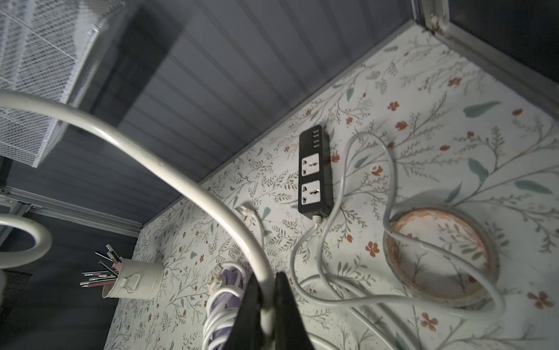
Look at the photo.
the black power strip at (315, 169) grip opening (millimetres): 55
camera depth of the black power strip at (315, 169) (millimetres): 329
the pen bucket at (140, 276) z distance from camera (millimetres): 532
